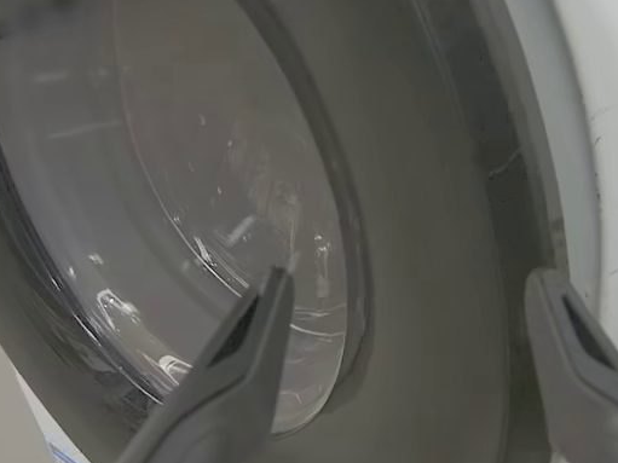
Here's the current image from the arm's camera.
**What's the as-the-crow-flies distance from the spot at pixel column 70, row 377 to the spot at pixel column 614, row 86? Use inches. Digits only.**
16.6

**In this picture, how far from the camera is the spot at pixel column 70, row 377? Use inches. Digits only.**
18.0

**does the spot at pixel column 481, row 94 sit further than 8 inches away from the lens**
No

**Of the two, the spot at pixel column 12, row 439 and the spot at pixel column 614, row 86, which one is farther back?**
spot at pixel column 12, row 439

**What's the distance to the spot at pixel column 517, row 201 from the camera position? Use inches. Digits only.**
6.1

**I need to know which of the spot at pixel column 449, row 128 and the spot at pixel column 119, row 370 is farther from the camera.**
spot at pixel column 119, row 370

